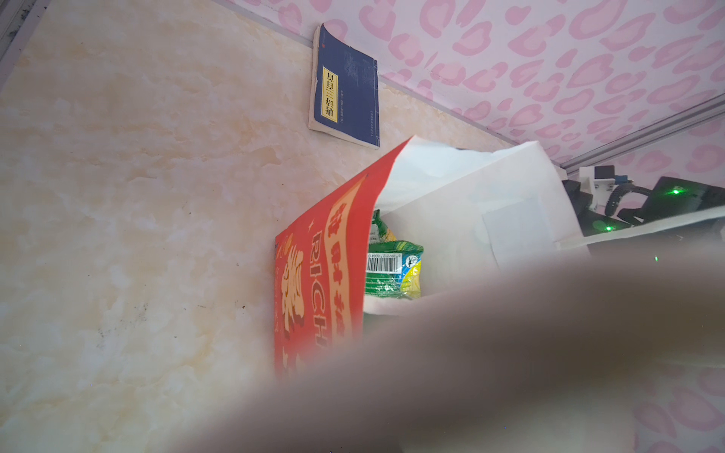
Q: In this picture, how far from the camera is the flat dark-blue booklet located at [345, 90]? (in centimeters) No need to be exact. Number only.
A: 44
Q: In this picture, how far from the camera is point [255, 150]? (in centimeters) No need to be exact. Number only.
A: 36
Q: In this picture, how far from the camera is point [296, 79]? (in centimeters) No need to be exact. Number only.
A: 42
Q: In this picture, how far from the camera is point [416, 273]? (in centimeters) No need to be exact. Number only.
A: 21
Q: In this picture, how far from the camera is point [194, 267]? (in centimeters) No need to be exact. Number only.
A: 29
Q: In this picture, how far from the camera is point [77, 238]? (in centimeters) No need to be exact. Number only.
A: 26
